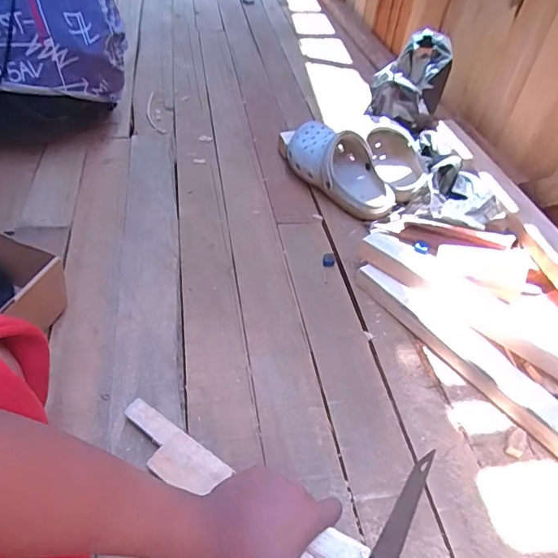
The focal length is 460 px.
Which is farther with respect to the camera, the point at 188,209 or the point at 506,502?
the point at 188,209

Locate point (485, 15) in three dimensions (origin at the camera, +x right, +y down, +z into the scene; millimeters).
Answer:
(426, -544, 1043)

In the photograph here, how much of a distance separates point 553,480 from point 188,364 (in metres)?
0.46

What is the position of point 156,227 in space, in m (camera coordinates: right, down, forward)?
(-0.213, -0.088, 0.795)

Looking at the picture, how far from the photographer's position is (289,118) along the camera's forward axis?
1.20m

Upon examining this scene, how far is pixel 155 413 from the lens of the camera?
1.711ft

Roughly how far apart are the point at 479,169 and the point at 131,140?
0.73 meters

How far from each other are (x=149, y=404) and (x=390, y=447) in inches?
11.46

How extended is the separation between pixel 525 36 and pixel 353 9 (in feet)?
3.01

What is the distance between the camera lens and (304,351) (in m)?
0.63

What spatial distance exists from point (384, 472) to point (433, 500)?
57mm

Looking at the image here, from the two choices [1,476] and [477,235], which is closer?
[1,476]

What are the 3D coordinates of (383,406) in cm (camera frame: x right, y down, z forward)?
(13.2, 16.3, 58.9)

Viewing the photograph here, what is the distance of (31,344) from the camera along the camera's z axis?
406 millimetres

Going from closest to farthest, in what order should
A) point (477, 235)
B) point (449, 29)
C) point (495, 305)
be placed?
point (495, 305) → point (477, 235) → point (449, 29)

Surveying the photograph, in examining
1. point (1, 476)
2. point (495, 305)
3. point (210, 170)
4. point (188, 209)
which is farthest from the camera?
point (210, 170)

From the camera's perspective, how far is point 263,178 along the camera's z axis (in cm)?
97.3

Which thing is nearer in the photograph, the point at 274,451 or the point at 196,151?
the point at 274,451

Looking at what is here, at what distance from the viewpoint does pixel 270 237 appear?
31.89 inches

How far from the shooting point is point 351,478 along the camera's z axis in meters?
0.52

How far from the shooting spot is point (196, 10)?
1.67 meters

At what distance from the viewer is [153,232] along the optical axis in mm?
785

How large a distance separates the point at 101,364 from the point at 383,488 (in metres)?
0.38
